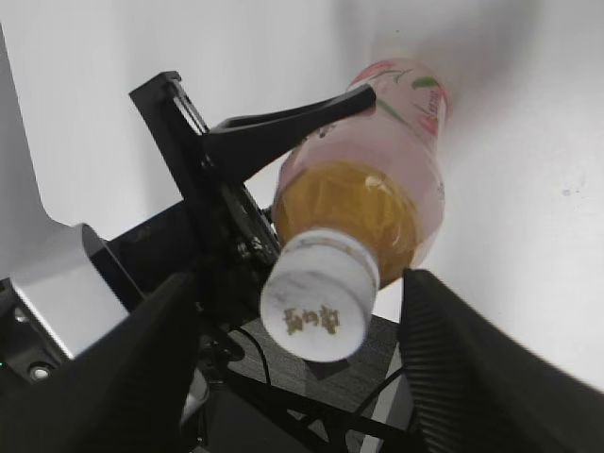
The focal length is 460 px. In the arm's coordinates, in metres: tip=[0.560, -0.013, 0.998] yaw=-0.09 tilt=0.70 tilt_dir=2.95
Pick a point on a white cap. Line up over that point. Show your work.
White cap: at (317, 299)
Going straight down, the gripper lands at: (299, 306)
Error right in the picture ~ 0.006 m
Error up in the picture ~ 0.005 m
Picture right, in the arm's axes = (cos(yaw), sin(yaw)) = (cos(-0.09), sin(-0.09)) = (0.996, -0.090)
Picture up, in the arm's axes = (-sin(yaw), cos(yaw)) = (0.090, 0.996)
Move = error right * picture right + error up * picture up = 0.006 * (0.996, -0.090) + 0.005 * (0.090, 0.996) = (0.006, 0.004) m
New position = tip + move = (0.560, -0.013) + (0.006, 0.004) = (0.566, -0.009) m
Length of the move = sqrt(0.006**2 + 0.004**2) = 0.007 m
Lined up before moving (within 0.02 m)? 0.007 < 0.02, so yes
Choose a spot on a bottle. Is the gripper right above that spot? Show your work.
Bottle: at (360, 205)
Going straight down, the gripper lands at: (299, 306)
Error right in the picture ~ -0.002 m
Error up in the picture ~ 0.019 m
Picture right, in the arm's axes = (cos(yaw), sin(yaw)) = (cos(-0.09), sin(-0.09)) = (0.996, -0.090)
Picture up, in the arm's axes = (-sin(yaw), cos(yaw)) = (0.090, 0.996)
Move = error right * picture right + error up * picture up = -0.002 * (0.996, -0.090) + 0.019 * (0.090, 0.996) = (0.000, 0.019) m
New position = tip + move = (0.560, -0.013) + (0.000, 0.019) = (0.560, 0.006) m
Length of the move = sqrt(0.000**2 + 0.019**2) = 0.019 m
Lined up (within 0.02 m)? 0.019 < 0.02, so yes
